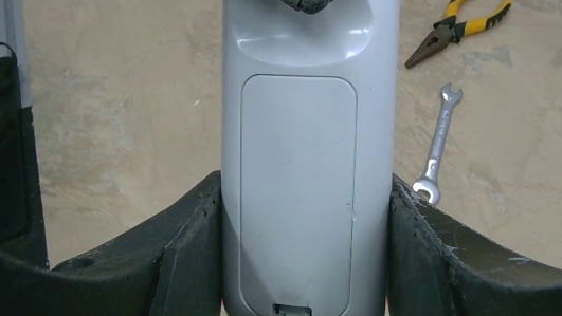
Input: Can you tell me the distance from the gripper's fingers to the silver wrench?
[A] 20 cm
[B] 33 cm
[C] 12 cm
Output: B
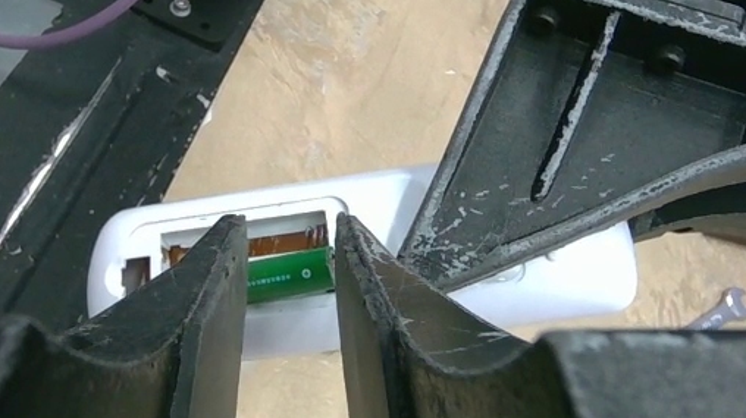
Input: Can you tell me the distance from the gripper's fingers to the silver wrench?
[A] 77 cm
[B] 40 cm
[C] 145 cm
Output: B
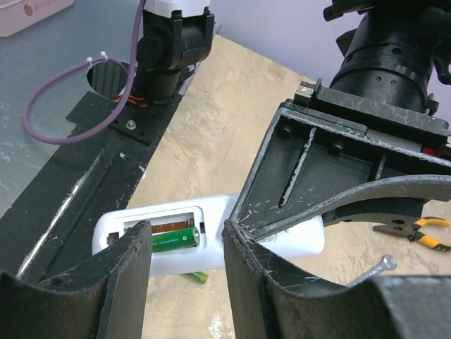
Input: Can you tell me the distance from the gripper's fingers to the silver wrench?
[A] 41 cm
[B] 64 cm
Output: A
